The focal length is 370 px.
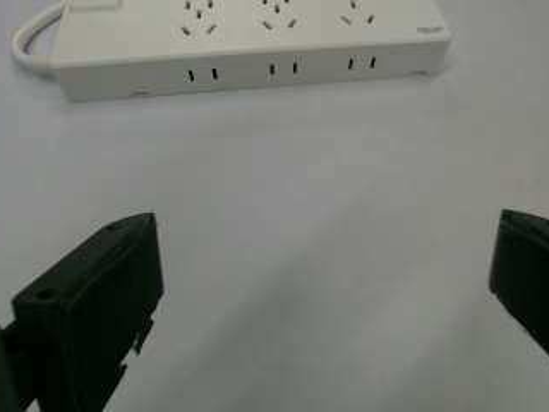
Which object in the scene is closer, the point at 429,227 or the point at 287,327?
the point at 287,327

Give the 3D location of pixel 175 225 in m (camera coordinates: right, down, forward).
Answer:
(-0.045, 0.009, 0.173)

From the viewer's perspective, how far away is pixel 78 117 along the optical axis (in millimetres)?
207

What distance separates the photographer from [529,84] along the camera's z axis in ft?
0.699

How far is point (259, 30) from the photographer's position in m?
0.202

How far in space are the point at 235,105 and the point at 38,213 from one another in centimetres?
11.2

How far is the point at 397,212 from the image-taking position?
174 millimetres

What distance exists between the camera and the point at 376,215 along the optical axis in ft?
0.568

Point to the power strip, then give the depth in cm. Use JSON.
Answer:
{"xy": [249, 43], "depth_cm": 19.7}

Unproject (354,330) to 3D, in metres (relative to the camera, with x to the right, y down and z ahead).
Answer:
(0.032, 0.050, 0.148)

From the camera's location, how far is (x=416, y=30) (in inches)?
7.87

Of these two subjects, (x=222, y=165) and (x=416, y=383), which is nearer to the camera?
(x=416, y=383)

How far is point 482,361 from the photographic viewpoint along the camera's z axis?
141mm

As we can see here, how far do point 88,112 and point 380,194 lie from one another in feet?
0.537

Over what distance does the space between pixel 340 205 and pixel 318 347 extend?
65 millimetres

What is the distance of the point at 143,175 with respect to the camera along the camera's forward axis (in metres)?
0.187

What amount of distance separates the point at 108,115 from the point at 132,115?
1.3 cm

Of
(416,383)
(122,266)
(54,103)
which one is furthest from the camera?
(54,103)
